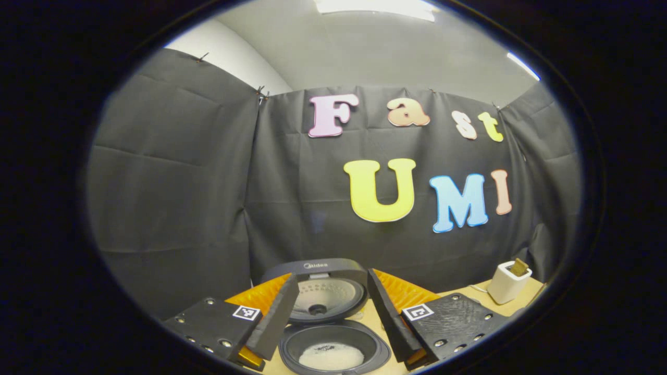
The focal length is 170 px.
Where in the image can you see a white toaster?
(508, 281)

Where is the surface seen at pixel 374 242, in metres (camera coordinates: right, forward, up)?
(0.183, 0.693, -0.275)

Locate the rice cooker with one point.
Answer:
[333, 344]

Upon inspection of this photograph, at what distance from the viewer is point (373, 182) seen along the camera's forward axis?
744mm

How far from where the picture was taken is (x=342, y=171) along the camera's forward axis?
79.2 centimetres

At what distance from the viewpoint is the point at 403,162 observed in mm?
731

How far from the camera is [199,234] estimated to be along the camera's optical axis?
1.714ft

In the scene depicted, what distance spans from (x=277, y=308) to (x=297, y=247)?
28.22 inches

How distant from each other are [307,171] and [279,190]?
7.27 inches

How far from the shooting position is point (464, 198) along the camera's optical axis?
2.119 ft

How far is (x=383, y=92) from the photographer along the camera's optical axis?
0.88 m

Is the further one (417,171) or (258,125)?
(258,125)

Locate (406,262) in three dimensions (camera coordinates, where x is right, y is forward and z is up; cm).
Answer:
(34.0, 64.9, -38.7)

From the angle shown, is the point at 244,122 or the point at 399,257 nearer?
the point at 399,257

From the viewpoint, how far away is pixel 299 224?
76.8 centimetres

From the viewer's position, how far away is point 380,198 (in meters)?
0.73

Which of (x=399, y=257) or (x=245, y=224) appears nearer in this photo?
(x=399, y=257)

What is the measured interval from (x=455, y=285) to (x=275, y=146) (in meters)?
1.36

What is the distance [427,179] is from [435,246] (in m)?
0.37
